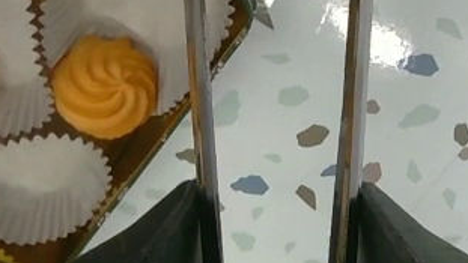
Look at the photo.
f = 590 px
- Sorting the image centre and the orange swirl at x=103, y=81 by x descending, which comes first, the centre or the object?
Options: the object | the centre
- the centre
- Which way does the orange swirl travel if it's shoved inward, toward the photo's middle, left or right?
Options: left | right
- right
